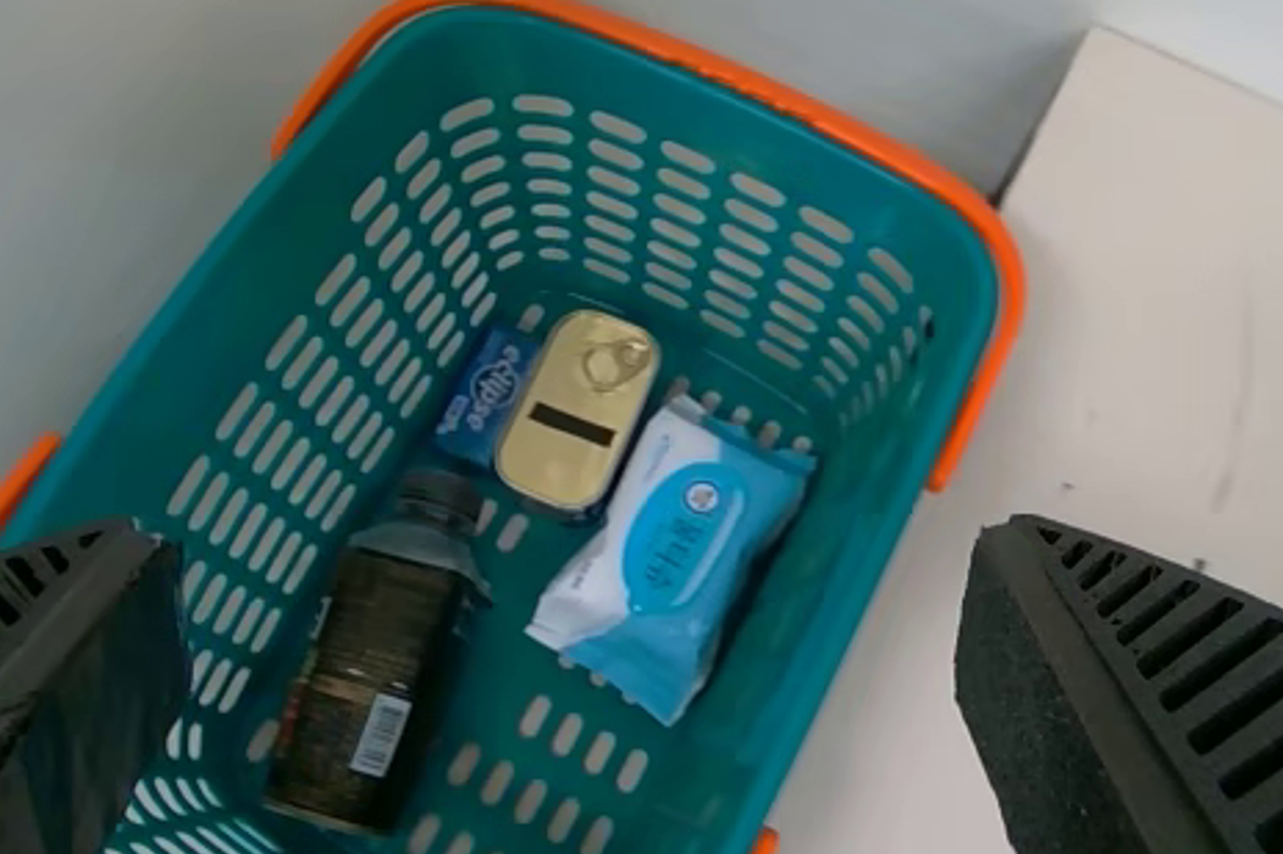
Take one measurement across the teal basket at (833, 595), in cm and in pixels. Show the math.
Actual span ≈ 25.7 cm
Opposite edges: (96, 393), (807, 727)
Apparent span = √((807 - 96)² + (727 - 393)²) = 786 px
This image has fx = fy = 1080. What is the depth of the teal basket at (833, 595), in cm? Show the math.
Distance from the camera = focal length · actual span / apparent span = 1080 · 25.7 / 786 = 35.3 cm
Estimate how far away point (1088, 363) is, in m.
0.447
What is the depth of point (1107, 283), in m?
0.459
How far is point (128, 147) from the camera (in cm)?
49.8
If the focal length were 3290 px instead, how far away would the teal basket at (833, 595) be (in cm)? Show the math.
Distance from the camera = focal length · actual span / apparent span = 3290 · 25.7 / 786 = 107.6 cm
